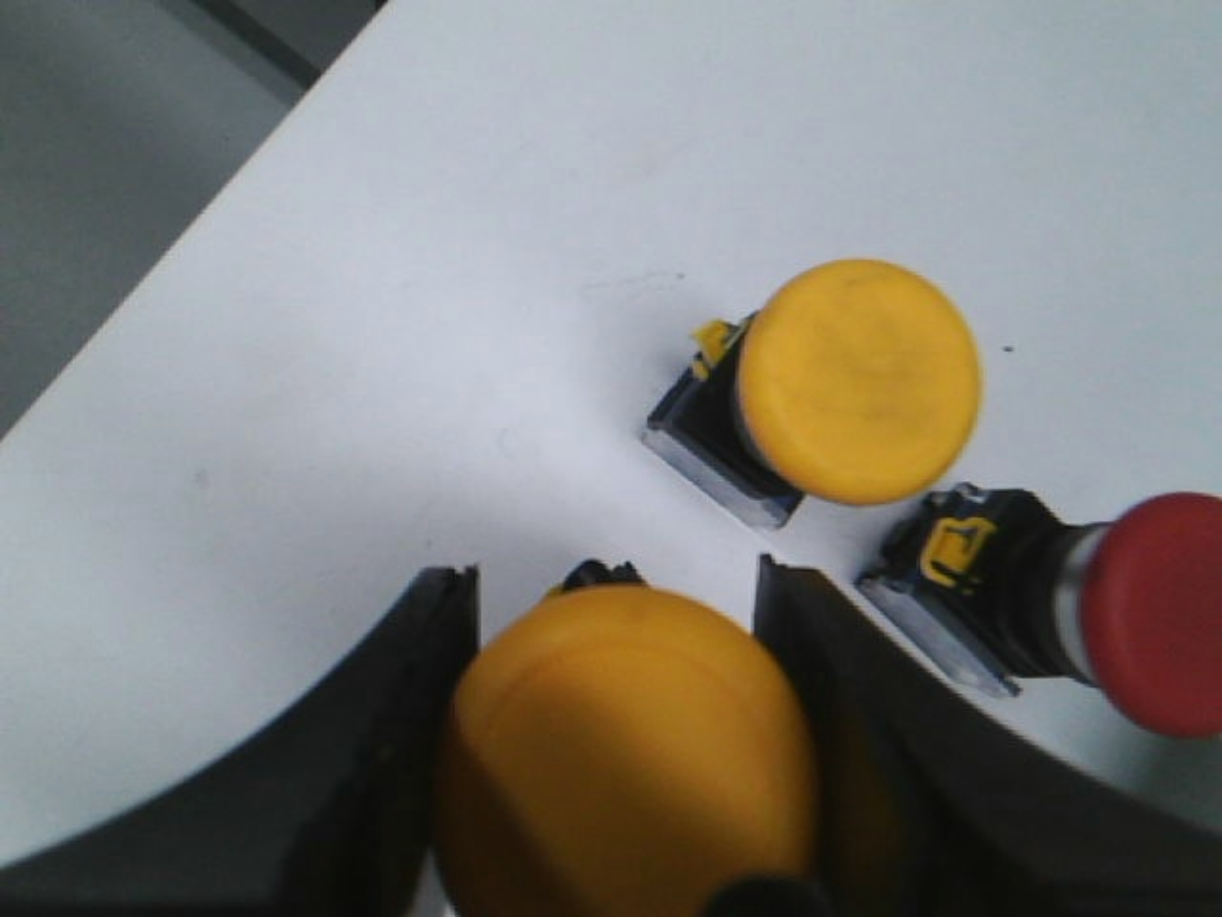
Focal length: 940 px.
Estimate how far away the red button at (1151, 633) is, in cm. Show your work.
Real span ≈ 3.5 cm
Edges: (1151, 501), (1151, 728)
Apparent span = 728 − 501 = 227 px
Depth = focal length × real span ÷ apparent span = 940 × 3.5 ÷ 227 = 14.5 cm
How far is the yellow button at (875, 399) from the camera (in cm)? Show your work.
Real span ≈ 3.7 cm
Edges: (773, 297), (945, 469)
Apparent span = √((945 − 773)² + (469 − 297)²) = 243 px
Depth = focal length × real span ÷ apparent span = 940 × 3.7 ÷ 243 = 14.3 cm
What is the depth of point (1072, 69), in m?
0.241
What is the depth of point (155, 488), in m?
0.193
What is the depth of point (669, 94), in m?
0.222
